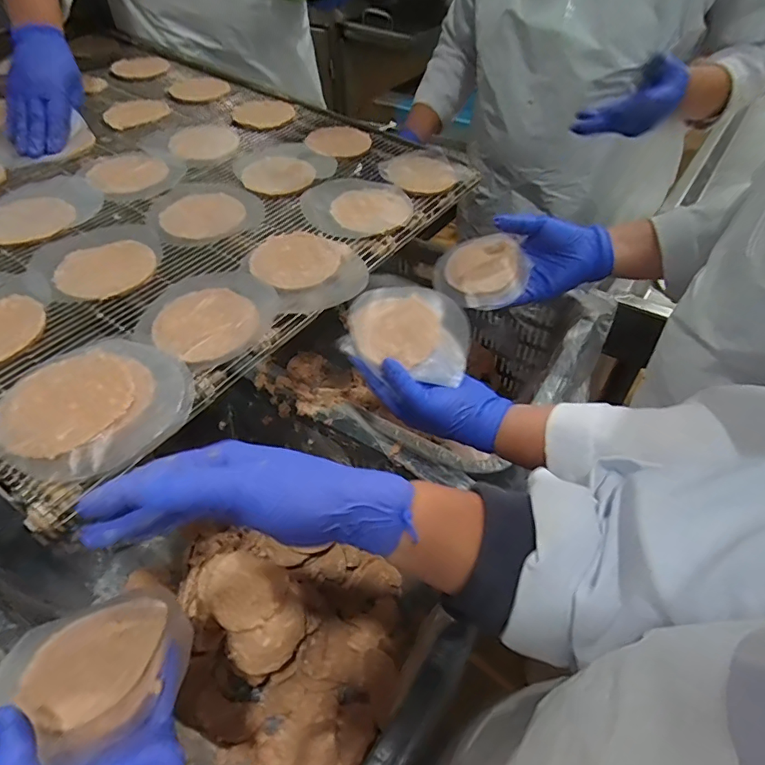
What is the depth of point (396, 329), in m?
0.488
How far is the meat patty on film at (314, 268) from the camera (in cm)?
48.0
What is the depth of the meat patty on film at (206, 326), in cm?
43.0
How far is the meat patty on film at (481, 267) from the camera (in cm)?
58.3
